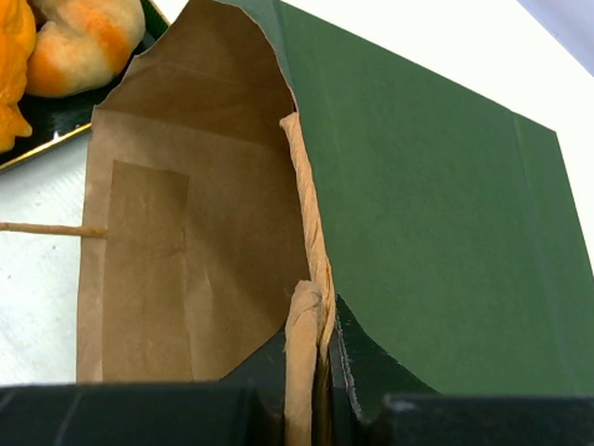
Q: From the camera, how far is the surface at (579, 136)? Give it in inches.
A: 19.2 inches.
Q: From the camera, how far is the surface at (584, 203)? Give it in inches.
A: 18.2 inches.
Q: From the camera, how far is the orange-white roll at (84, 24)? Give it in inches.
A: 13.1 inches.
